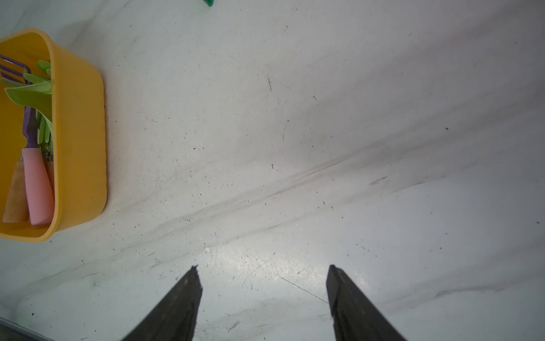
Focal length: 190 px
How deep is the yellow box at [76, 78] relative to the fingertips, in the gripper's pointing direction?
8.1 inches

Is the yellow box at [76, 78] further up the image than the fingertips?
Yes

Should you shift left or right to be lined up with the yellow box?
Left

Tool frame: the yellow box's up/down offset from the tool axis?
Up 3.0 inches

